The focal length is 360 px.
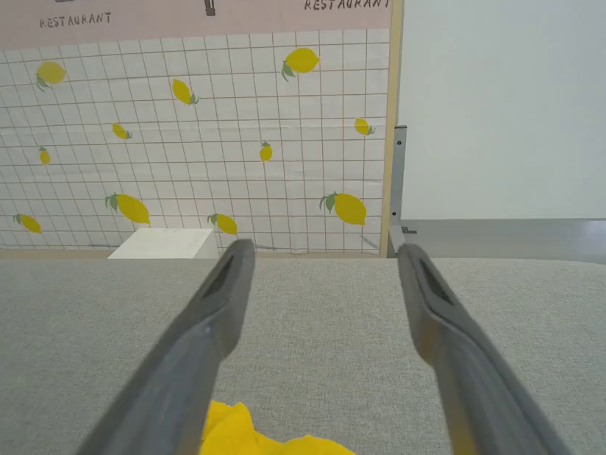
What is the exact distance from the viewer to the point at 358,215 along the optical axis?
35.76 inches

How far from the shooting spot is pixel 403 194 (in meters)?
1.03

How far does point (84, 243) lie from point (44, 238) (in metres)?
0.13

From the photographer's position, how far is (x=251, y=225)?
0.96m

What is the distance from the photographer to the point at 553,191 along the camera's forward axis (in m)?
0.97

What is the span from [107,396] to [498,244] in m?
1.10

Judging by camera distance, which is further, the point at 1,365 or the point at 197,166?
the point at 197,166

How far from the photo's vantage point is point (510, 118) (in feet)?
2.92

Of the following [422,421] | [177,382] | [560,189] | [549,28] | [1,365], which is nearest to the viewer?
[177,382]

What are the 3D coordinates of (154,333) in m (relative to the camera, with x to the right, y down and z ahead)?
(-0.137, 0.097, 0.338)

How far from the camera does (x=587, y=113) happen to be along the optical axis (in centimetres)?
86.1

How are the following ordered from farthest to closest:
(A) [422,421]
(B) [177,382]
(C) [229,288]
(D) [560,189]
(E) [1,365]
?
1. (D) [560,189]
2. (E) [1,365]
3. (A) [422,421]
4. (C) [229,288]
5. (B) [177,382]

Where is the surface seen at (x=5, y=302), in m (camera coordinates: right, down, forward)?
(-0.327, 0.082, 0.398)

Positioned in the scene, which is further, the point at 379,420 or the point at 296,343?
the point at 296,343

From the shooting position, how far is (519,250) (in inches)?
42.24

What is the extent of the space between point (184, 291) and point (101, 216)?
0.75 m

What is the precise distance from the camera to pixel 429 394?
0.26 metres

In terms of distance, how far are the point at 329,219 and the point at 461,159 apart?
395 millimetres

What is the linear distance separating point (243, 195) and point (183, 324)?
86.1cm

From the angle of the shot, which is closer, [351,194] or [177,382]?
[177,382]

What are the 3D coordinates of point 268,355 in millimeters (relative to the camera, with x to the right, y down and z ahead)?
(-29, 108, 307)

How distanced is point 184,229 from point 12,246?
1.872 feet

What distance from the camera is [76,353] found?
321mm
